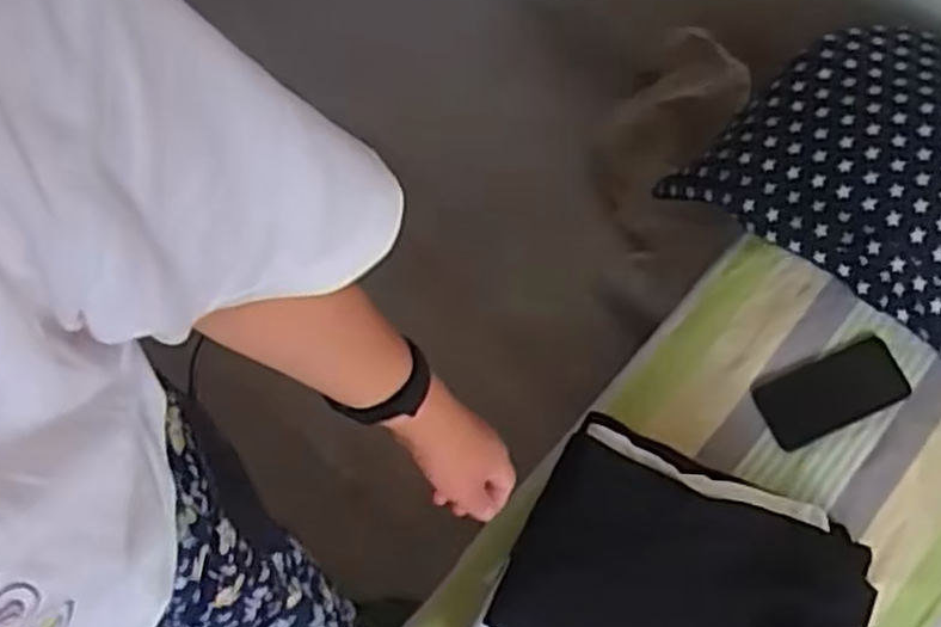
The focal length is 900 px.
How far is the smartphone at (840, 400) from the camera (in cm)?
99.1
